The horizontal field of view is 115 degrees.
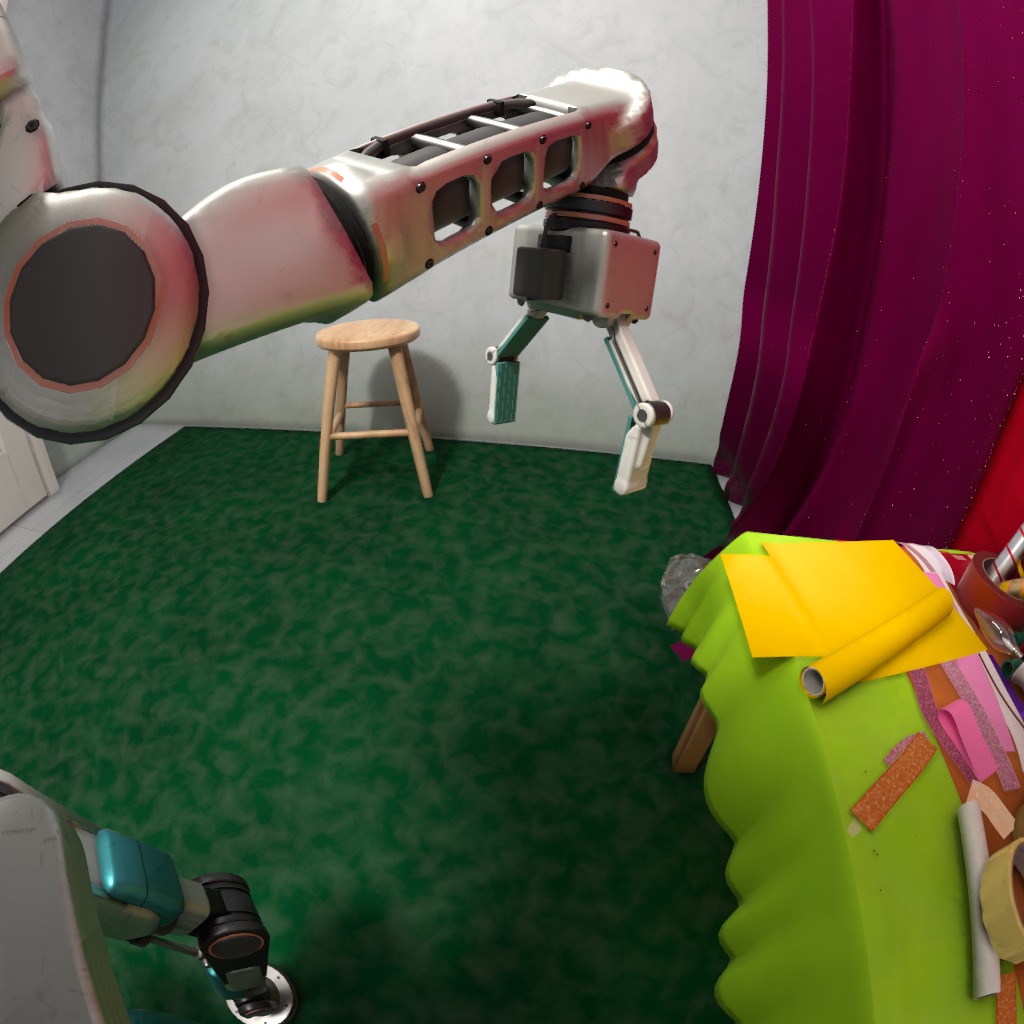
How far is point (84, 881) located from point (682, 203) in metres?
1.70

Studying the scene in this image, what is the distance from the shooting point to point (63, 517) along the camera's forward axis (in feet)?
4.12

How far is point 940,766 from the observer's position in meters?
0.26

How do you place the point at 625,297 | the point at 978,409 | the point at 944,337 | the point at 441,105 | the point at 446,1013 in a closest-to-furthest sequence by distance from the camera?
the point at 625,297 → the point at 446,1013 → the point at 978,409 → the point at 944,337 → the point at 441,105

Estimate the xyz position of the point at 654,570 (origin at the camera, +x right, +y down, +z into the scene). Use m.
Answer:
(0.336, 0.138, 1.171)

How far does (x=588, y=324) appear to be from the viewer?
4.934 ft

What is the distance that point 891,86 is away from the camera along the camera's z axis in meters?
0.52

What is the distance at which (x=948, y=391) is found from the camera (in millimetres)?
570

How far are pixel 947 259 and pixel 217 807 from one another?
144.2cm

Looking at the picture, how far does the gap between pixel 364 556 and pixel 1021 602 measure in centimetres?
122.3

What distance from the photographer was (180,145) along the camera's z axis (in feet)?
4.13

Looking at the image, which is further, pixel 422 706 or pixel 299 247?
pixel 422 706

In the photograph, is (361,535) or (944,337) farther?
(361,535)

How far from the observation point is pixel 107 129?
1.19 metres

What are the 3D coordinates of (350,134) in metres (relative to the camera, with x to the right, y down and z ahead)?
(-0.506, -1.184, 1.246)

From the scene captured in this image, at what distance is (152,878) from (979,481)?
3.385 ft

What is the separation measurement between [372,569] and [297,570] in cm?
18.3

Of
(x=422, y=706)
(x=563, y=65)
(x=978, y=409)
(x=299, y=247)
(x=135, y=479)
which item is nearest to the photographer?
(x=299, y=247)

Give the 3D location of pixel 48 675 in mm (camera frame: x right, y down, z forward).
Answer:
(-1008, 356, 749)

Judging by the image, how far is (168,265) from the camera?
135mm

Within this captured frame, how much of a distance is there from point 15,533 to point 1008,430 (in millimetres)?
2503

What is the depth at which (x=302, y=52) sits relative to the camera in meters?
1.08

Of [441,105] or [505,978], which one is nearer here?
[505,978]
